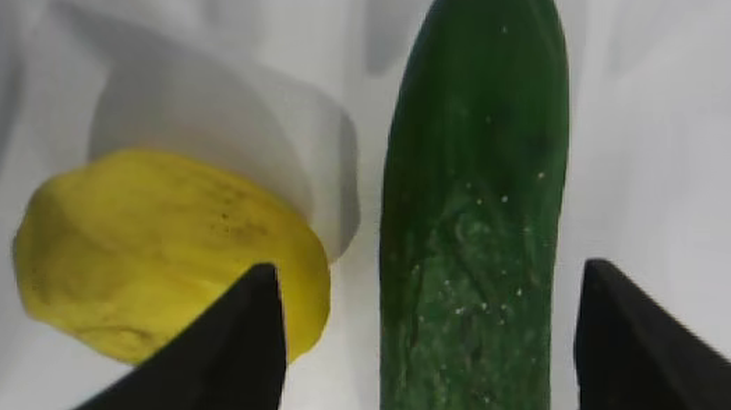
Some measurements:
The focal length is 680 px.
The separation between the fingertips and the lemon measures 7.7 cm.
